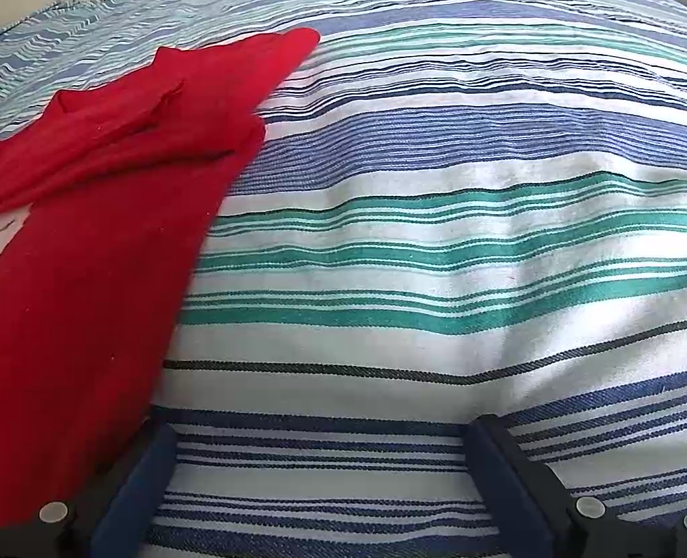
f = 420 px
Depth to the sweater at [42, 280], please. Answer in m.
Around 0.137 metres
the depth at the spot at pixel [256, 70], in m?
Around 0.223 metres
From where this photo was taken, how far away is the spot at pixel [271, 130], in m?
Around 0.196 metres
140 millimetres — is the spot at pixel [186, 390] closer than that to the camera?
Yes
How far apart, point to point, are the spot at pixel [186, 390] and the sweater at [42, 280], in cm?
Around 9.2 centimetres
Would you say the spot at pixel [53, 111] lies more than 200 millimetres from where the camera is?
Yes
